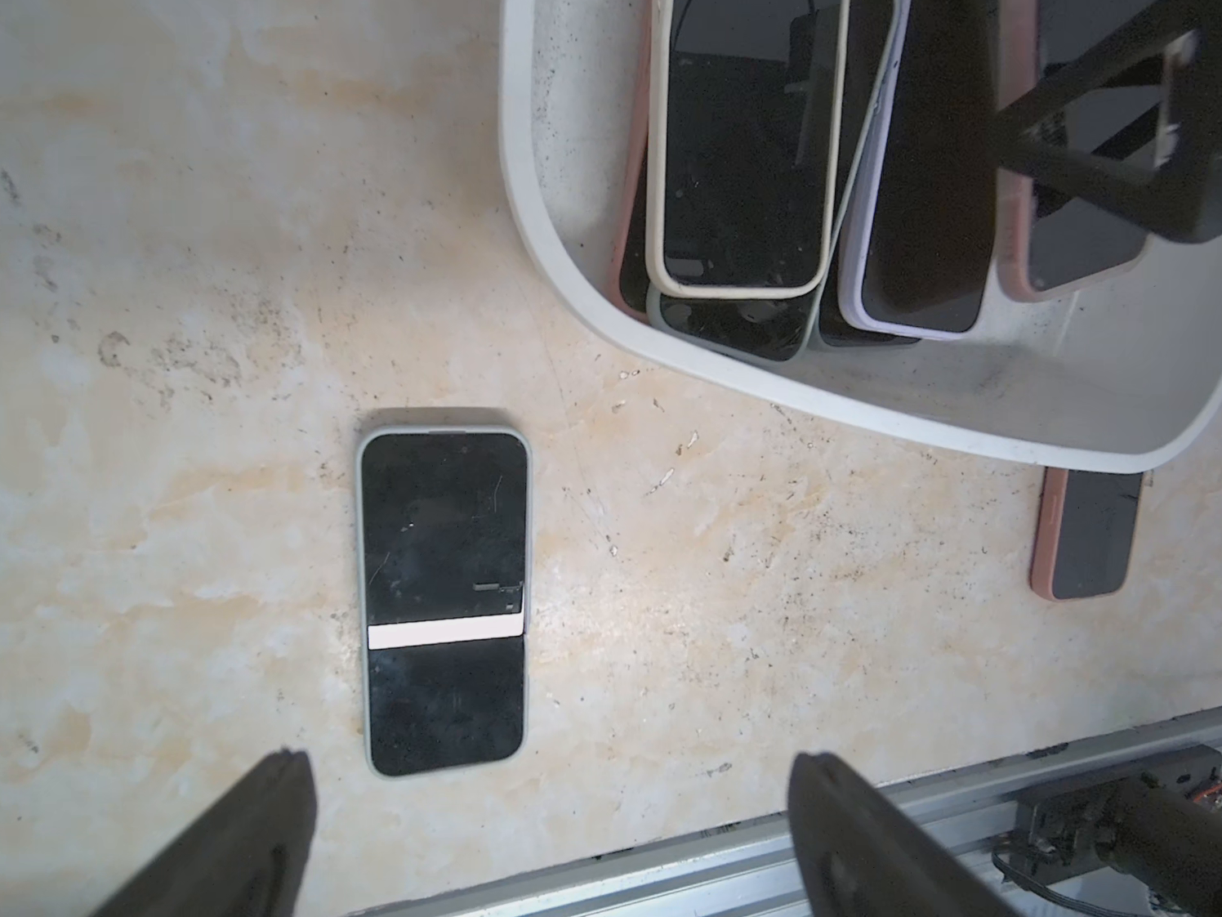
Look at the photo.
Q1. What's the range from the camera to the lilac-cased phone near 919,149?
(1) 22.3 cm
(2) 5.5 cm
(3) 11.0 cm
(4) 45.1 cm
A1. (1) 22.3 cm

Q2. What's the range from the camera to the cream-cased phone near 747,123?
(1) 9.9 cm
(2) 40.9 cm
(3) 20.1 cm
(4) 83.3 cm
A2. (3) 20.1 cm

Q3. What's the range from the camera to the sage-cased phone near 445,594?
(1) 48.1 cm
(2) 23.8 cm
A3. (2) 23.8 cm

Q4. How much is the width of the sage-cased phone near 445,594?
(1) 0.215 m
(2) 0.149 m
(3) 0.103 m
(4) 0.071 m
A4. (4) 0.071 m

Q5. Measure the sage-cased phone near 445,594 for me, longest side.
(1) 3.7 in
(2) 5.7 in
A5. (2) 5.7 in

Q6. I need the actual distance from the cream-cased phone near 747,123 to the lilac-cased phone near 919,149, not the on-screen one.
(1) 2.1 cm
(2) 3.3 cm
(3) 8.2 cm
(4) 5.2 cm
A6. (3) 8.2 cm

